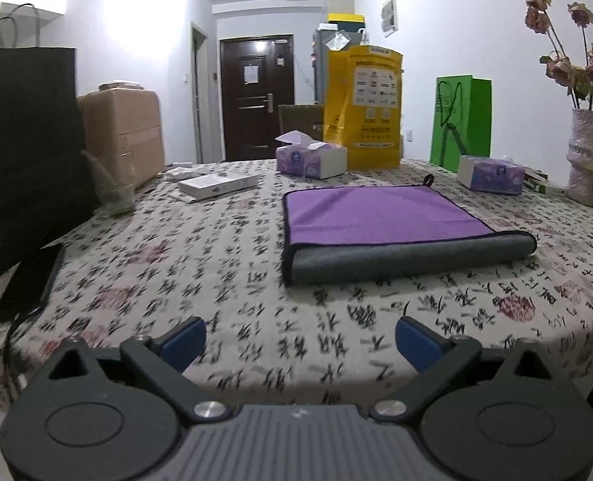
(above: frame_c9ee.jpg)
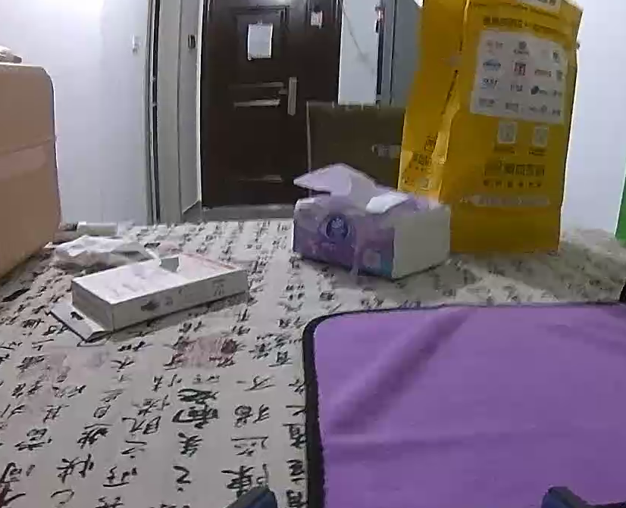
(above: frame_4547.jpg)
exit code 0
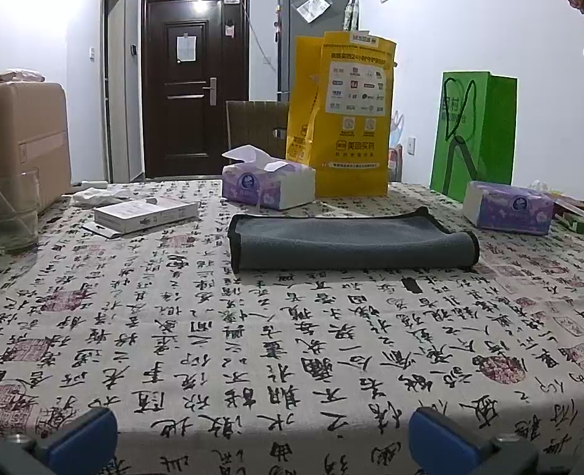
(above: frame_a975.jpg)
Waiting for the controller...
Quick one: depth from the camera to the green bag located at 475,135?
It's about 84.1 cm away.

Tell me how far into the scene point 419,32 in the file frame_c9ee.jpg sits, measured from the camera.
Depth: 157.1 cm.

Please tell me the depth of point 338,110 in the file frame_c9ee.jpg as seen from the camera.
The camera is 73.2 cm from point 338,110 in the file frame_c9ee.jpg.

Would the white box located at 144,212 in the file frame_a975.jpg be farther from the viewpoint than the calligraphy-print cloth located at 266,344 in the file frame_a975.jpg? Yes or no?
yes

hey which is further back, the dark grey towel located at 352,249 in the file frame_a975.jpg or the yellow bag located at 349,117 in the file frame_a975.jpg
It's the yellow bag.

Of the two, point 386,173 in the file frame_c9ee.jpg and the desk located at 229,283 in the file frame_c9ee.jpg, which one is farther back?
The farther one is point 386,173 in the file frame_c9ee.jpg.

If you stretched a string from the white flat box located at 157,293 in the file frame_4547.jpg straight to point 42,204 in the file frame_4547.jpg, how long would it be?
It's about 31.5 cm.

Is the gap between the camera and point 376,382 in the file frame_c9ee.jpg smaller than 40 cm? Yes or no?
yes

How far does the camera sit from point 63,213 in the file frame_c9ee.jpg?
I'd say 40.6 cm.

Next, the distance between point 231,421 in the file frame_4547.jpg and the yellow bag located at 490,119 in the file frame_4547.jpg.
About 42.7 cm.

